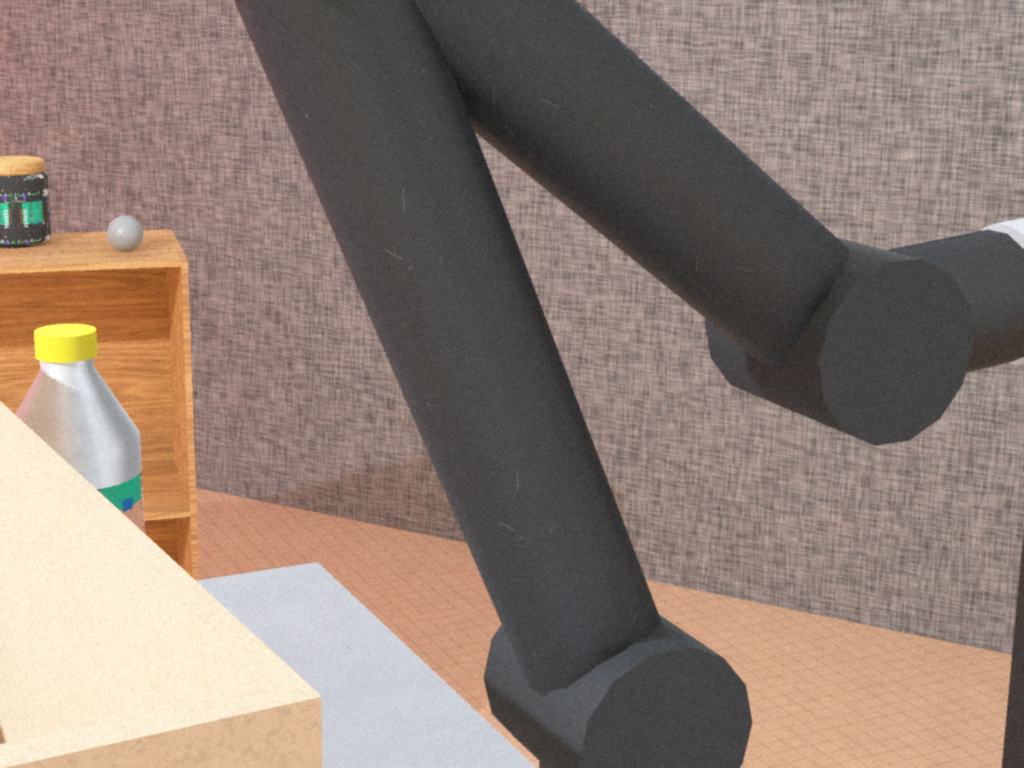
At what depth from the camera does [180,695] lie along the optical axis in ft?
1.340

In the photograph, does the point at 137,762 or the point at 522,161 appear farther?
the point at 522,161

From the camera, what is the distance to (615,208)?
51.8cm

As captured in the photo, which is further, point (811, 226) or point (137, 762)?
point (811, 226)

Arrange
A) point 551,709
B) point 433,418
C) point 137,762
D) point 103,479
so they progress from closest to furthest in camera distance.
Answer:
point 137,762
point 433,418
point 551,709
point 103,479

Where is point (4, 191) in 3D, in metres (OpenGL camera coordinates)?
(-0.602, 0.228, -2.014)

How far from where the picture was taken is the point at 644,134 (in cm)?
50.4

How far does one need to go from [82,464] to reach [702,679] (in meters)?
0.406

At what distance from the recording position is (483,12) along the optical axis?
468 mm

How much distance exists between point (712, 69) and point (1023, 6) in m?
0.593

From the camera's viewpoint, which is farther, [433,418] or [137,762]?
[433,418]

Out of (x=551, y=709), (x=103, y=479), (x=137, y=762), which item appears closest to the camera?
(x=137, y=762)

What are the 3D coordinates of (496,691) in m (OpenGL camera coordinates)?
(-0.005, -0.104, -0.575)

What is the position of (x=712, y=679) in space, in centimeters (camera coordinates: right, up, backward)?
(6.4, -9.4, -54.0)

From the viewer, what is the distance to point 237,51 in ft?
12.462

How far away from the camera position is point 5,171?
201.1cm

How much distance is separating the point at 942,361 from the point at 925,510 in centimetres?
275.6

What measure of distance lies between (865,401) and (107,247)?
63.64 inches

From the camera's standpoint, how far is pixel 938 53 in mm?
3046

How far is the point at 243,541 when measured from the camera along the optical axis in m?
3.774

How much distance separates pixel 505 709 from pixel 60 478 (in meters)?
0.171

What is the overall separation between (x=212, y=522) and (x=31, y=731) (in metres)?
3.390

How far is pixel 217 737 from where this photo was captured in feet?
1.137
